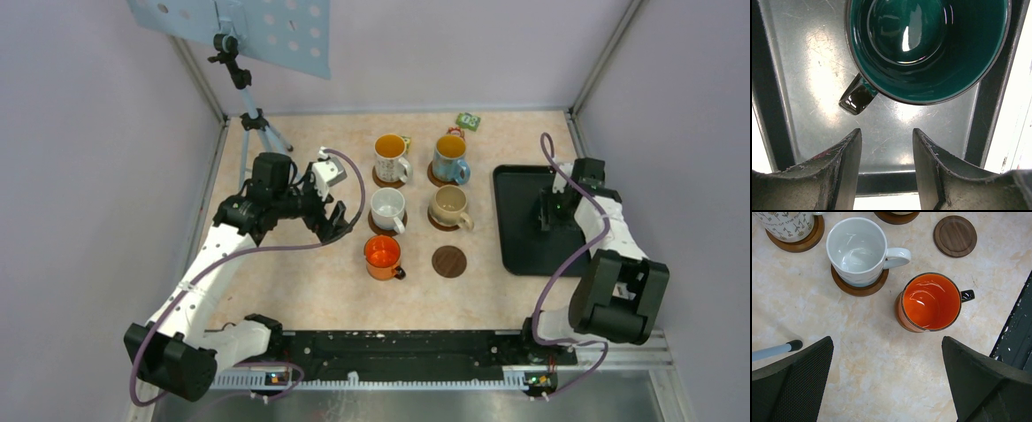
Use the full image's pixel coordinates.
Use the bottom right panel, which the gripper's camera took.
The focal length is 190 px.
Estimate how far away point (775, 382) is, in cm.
7.2
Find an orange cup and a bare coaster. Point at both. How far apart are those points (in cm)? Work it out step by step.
Orange cup: at (929, 301), depth ≈ 36.0 cm
Bare coaster: at (954, 236), depth ≈ 38.3 cm
Difference in the image plane ≈ 14.7 cm
Depth difference = 38.3 − 36.0 = 2.3 cm
Straight-line distance = √(difference in the image plane² + depth difference²) = √(14.7² + 2.3²) = 14.9 cm
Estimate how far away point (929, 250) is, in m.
0.38
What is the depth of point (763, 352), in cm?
27.0
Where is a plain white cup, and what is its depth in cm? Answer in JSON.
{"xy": [857, 251], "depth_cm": 35.8}
